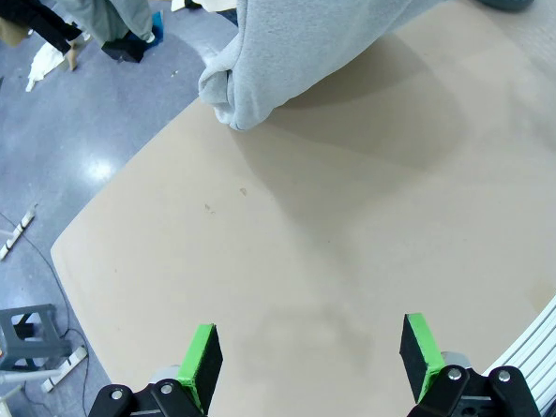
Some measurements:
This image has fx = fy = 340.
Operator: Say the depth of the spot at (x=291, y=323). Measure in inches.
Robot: 16.4 in
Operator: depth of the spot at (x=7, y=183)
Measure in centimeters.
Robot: 190.6 cm
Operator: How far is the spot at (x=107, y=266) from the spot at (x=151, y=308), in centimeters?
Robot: 11.3 cm
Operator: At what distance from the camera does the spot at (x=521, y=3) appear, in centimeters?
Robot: 41.2 cm
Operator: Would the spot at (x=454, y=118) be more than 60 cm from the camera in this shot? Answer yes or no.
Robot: No
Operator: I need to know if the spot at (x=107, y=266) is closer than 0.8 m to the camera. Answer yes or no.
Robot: Yes
